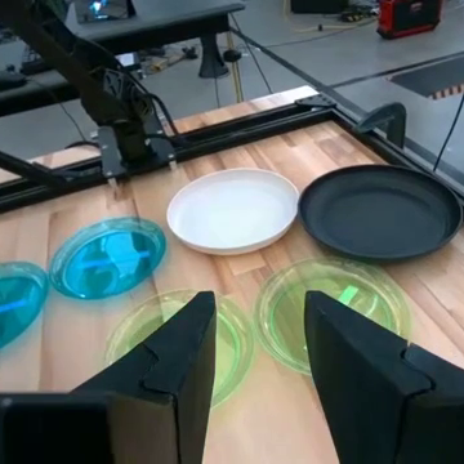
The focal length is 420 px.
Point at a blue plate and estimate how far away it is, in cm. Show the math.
Pixel: (107, 258)
Edge pixels: (51, 277), (163, 240)
Span in the image = sqrt((163 - 51)^2 + (277 - 240)^2) = 118 px
Physical span ≈ 15.1 cm
Distance = focal length * physical span / span in the image = 420 * 15.1 / 118 = 53.7 cm
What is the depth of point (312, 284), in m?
0.468
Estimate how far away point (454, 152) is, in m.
2.182
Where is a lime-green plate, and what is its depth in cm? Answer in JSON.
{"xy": [353, 282], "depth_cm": 46.2}
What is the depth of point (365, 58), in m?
3.280
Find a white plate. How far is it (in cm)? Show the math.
Pixel: (231, 213)
Edge pixels: (168, 212), (295, 212)
Span in the image = 295 - 168 = 127 px
Physical span ≈ 17.9 cm
Distance = focal length * physical span / span in the image = 420 * 17.9 / 127 = 59.2 cm
